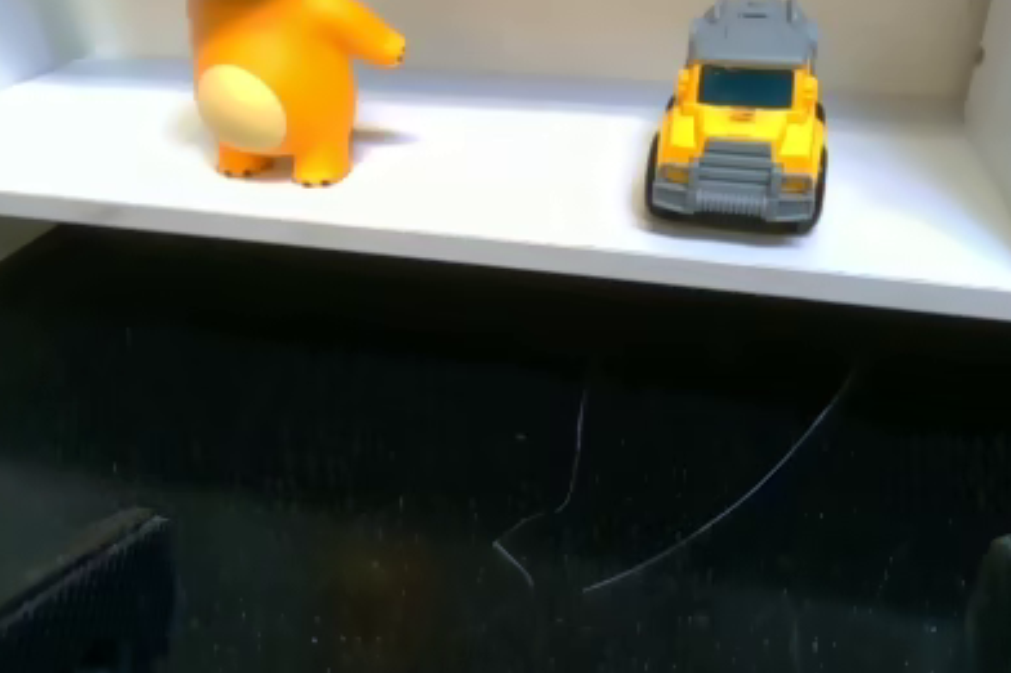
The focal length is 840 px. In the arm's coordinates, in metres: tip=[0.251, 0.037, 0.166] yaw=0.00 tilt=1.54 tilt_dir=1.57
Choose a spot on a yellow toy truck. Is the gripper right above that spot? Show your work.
Yellow toy truck: at (741, 158)
Going straight down, the gripper lands: below the image
Error right in the image ≈ 0.056 m
Error up in the image ≈ 0.208 m
Image right, in the arm's axes = (cos(yaw), sin(yaw)) = (cos(0.00), sin(0.00)) = (1.000, 0.000)
Image up, in the arm's axes = (-sin(yaw), cos(yaw)) = (0.000, 1.000)
Move = error right * image right + error up * image up = 0.056 * (1.000, 0.000) + 0.208 * (0.000, 1.000) = (0.056, 0.208) m
New position = tip + move = (0.251, 0.037) + (0.056, 0.208) = (0.307, 0.245) m
Distance to move = sqrt(0.056^2 + 0.208^2) = 0.215 m
Lined up (within 0.02 m)? 0.215 >= 0.02, so no
